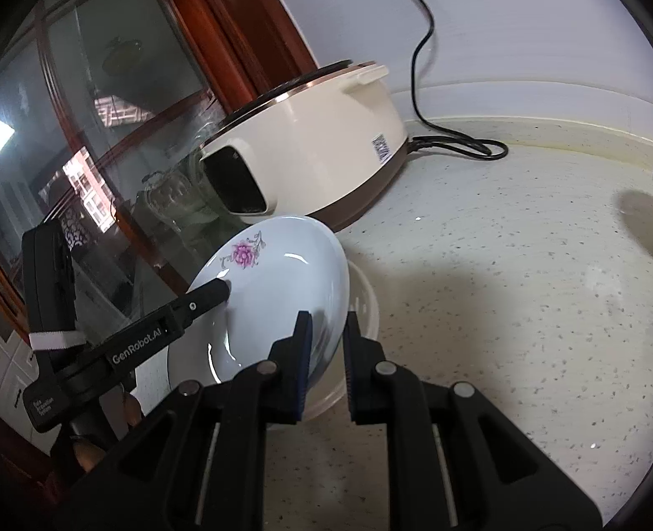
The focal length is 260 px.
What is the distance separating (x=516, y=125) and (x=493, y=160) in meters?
0.077

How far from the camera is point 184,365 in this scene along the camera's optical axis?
156 millimetres

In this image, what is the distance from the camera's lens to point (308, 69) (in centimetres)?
40.2

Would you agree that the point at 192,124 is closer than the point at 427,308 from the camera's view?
No

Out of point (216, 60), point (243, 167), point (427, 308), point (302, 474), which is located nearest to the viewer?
point (302, 474)

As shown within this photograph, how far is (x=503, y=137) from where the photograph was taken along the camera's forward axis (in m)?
0.276

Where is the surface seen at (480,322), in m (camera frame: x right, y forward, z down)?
(0.101, 0.144, 0.038)

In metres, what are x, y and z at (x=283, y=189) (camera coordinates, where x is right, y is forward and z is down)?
(-0.042, 0.241, -0.074)

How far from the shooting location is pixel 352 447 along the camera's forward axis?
12.3 centimetres

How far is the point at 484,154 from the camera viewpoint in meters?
0.279

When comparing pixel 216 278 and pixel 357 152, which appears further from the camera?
pixel 357 152

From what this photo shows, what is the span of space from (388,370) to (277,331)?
0.098 metres

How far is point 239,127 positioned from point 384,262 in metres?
0.184

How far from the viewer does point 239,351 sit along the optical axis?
6.51 inches

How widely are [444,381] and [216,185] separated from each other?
309 millimetres

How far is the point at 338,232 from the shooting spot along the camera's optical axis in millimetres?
295

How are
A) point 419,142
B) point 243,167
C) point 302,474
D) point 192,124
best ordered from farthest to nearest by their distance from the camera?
point 192,124 → point 419,142 → point 243,167 → point 302,474

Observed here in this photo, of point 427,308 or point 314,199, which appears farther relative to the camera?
point 314,199

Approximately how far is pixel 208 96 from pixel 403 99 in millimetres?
398

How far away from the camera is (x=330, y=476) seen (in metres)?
0.112

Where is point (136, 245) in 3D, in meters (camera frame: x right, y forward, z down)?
(-0.381, 0.413, -0.037)

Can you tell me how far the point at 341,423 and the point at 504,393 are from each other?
99 millimetres

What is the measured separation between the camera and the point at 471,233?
0.203m
